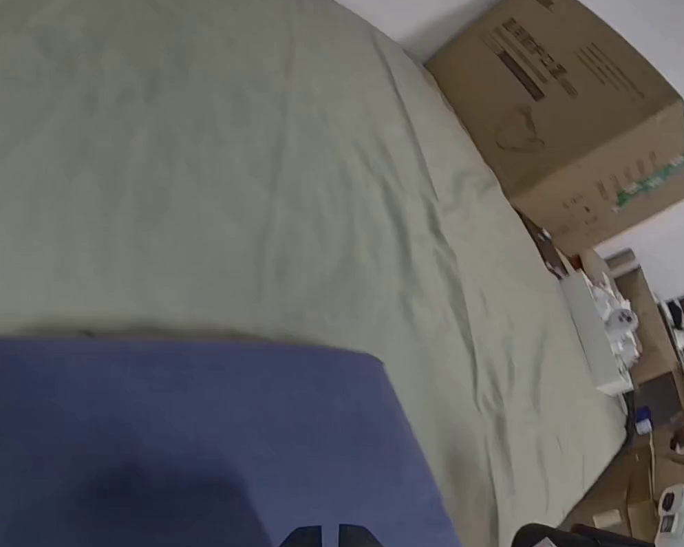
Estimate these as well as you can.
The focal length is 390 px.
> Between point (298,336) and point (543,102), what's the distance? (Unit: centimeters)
91.6 centimeters.
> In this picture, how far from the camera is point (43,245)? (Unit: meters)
0.150 meters.
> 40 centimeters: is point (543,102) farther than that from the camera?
Yep.
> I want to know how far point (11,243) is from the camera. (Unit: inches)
5.5 inches.
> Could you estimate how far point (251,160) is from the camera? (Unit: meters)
0.281 meters.
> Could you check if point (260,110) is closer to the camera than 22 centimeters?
Nope.
